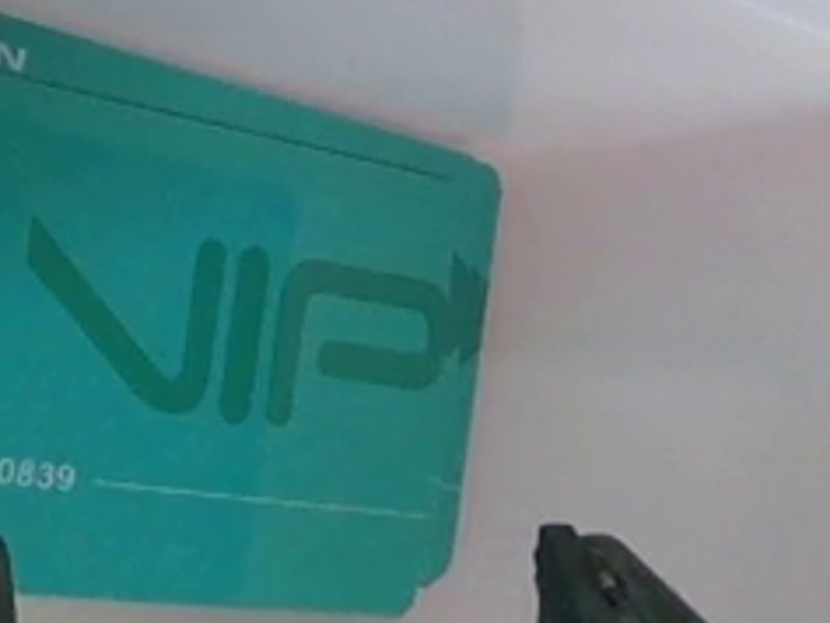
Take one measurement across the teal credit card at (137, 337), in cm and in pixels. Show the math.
Real span: about 5.9 cm
Edges: (88, 597), (188, 75)
Apparent span = sqrt((188 - 88)^2 + (597 - 75)^2) = 531 px
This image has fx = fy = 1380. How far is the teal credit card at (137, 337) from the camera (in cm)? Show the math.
Depth = focal length * real span / apparent span = 1380 * 5.9 / 531 = 15.3 cm
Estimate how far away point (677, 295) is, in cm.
15.2
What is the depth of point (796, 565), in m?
0.132
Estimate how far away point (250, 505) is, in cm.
15.9
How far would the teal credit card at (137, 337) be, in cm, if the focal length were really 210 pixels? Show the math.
Depth = focal length * real span / apparent span = 210 * 5.9 / 531 = 2.3 cm
